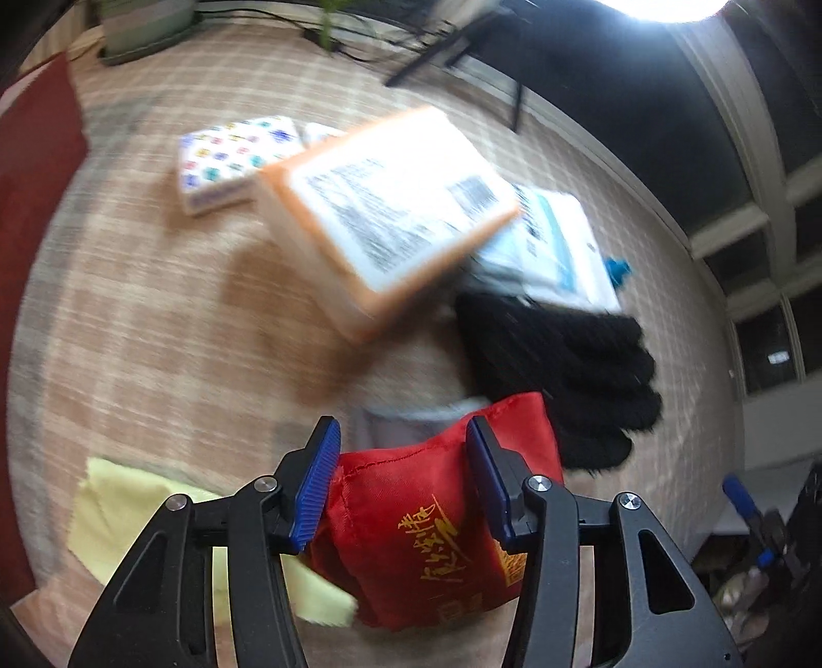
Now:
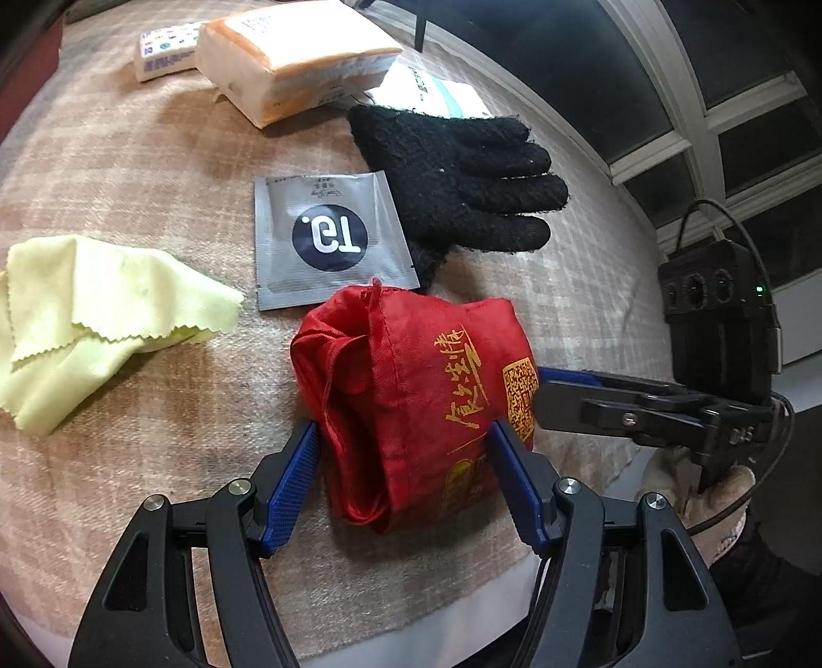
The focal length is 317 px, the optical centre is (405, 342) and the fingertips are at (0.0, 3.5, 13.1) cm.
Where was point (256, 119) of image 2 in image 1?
[347, 334]
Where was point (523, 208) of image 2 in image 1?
[614, 427]
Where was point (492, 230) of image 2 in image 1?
[581, 455]
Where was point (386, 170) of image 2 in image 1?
[491, 395]
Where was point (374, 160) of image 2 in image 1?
[479, 374]
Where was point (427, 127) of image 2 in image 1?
[539, 333]
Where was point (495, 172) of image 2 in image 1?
[599, 388]
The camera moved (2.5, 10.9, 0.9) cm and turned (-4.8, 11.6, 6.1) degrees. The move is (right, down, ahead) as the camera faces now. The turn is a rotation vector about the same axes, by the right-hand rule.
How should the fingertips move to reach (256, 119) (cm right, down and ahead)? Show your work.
Same point in image 1: (347, 334)
Lens distortion: too large to triangulate
Estimated depth ≈ 12.5 cm
Right of the camera ≈ -8.0 cm
Down from the camera ≈ -11.9 cm
Offset = (right, down, depth) − fingertips = (-8.0, -11.9, 12.5) − (0.0, 3.5, 13.1) = (-8.0, -15.4, -0.6) cm
Between the fingers? no
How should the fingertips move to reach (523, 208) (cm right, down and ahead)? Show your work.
Same point in image 1: (614, 427)
Lens distortion: too large to triangulate
Estimated depth ≈ 17.2 cm
Right of the camera ≈ 7.2 cm
Down from the camera ≈ -8.1 cm
Offset = (right, down, depth) − fingertips = (7.2, -8.1, 17.2) − (0.0, 3.5, 13.1) = (7.2, -11.6, 4.1) cm
Between the fingers? no
